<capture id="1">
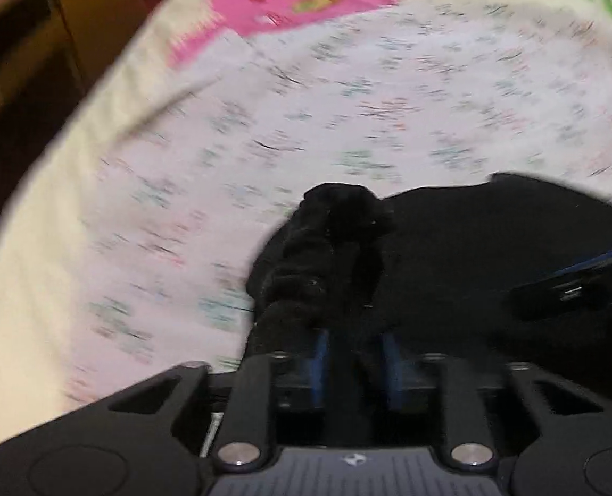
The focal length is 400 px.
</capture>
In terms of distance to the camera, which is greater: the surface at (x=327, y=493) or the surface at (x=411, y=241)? the surface at (x=411, y=241)
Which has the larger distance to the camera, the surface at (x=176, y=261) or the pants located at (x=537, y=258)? the surface at (x=176, y=261)
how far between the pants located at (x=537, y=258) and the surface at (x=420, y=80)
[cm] 23.5 cm
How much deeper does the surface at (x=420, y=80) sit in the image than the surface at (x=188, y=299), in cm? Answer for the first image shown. 13.2 cm
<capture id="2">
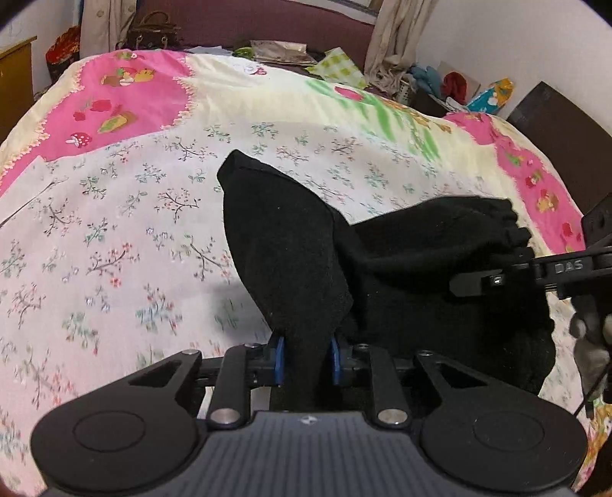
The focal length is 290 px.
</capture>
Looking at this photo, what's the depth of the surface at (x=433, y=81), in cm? 147.1 cm
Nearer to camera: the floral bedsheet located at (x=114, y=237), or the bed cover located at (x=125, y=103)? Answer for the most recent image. the floral bedsheet
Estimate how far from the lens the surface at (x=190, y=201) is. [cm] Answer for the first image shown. 29.2 cm
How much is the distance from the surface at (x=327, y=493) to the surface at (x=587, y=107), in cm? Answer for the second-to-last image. 45.4 cm
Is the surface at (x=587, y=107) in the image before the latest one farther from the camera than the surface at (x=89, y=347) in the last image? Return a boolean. true
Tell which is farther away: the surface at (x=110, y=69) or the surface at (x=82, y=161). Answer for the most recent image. the surface at (x=110, y=69)
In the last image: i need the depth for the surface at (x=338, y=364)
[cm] 9.9 cm
